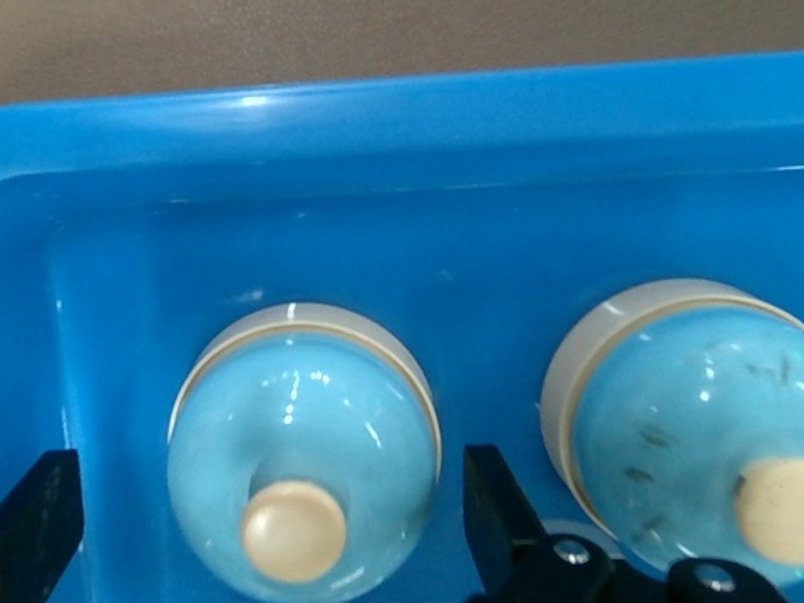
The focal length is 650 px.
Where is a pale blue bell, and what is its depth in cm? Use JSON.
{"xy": [304, 451], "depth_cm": 12.3}
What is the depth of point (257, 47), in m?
0.152
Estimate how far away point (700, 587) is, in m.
0.093
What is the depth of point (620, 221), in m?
0.152
